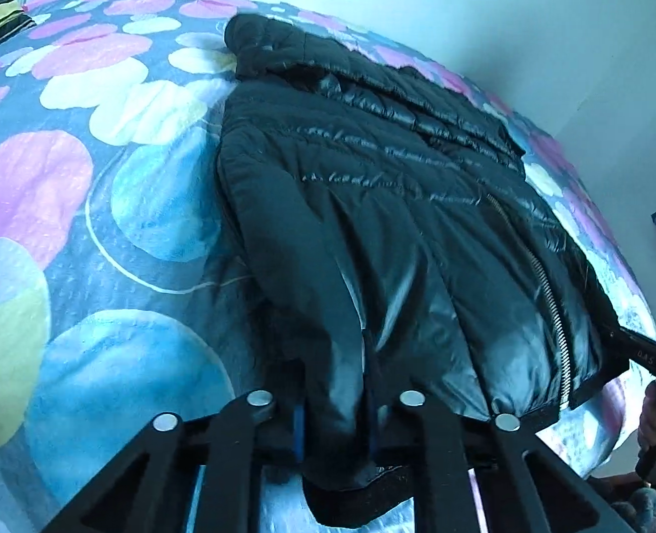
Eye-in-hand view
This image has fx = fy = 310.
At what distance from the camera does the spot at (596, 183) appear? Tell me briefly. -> Estimated at 0.760 metres.
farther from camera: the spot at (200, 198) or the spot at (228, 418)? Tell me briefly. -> The spot at (200, 198), I'd say.
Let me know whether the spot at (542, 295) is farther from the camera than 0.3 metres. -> No
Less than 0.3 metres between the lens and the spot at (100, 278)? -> Yes
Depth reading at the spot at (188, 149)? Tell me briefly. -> Around 0.184 metres.
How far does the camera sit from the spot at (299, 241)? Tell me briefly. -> Roughly 0.118 metres from the viewpoint.
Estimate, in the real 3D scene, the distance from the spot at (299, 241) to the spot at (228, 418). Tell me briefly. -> 0.070 metres
